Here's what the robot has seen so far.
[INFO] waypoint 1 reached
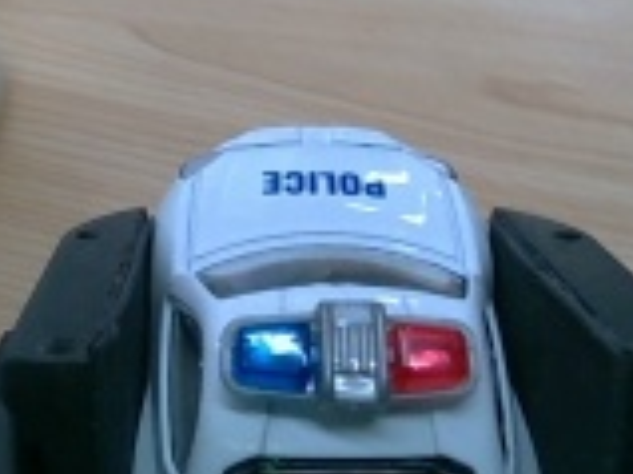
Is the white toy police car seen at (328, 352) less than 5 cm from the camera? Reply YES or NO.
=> NO
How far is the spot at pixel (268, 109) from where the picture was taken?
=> Approx. 20.7 cm
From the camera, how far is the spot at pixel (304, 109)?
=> Approx. 20.7 cm
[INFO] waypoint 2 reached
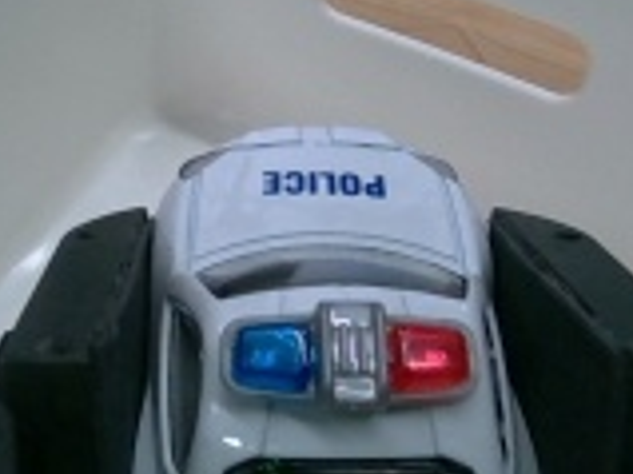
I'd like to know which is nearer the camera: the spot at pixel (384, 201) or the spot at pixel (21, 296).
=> The spot at pixel (384, 201)
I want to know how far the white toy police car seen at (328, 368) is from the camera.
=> Approx. 7.0 cm
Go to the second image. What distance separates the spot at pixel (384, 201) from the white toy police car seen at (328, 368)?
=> Approx. 2.1 cm
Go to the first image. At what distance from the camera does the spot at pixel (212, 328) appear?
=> Approx. 7.5 cm
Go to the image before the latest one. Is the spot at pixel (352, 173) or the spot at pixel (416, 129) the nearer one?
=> The spot at pixel (352, 173)
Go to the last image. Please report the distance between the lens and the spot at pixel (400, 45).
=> Approx. 21.8 cm
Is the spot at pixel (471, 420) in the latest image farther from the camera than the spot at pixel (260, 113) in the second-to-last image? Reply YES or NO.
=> NO
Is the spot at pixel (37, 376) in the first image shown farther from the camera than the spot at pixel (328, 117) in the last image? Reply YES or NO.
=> NO
